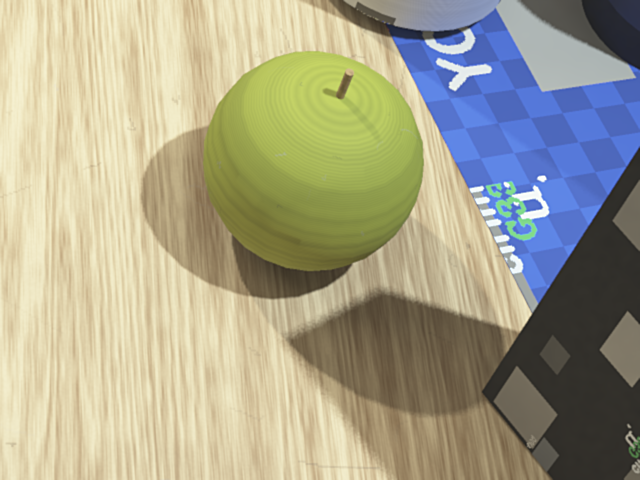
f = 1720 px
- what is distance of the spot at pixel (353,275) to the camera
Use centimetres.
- ~51.6 cm
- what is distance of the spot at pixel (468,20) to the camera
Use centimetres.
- ~57.9 cm
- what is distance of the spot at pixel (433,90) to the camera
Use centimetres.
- ~56.8 cm
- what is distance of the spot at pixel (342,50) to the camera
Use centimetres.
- ~56.9 cm
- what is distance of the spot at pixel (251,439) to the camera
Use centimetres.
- ~47.4 cm
